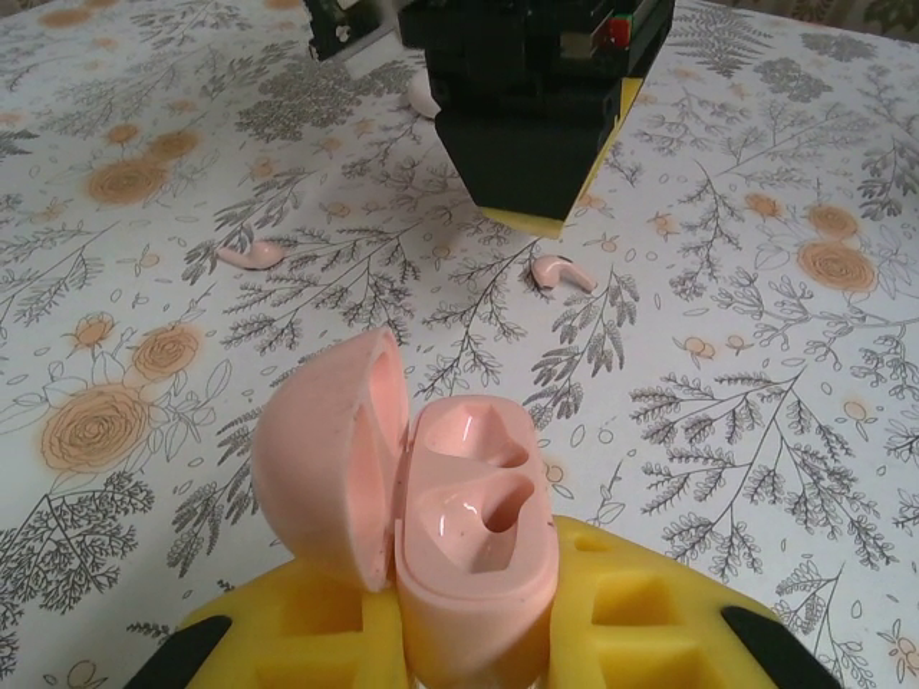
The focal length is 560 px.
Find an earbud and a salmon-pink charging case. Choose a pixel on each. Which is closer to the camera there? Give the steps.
Earbud: pixel (550, 269), depth ≈ 27.9 cm
Salmon-pink charging case: pixel (441, 508), depth ≈ 7.6 cm
Compare the depths: 7.6 < 27.9
Closer: salmon-pink charging case
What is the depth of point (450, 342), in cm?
25.4
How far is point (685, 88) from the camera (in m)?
0.418
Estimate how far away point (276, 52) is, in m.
0.438
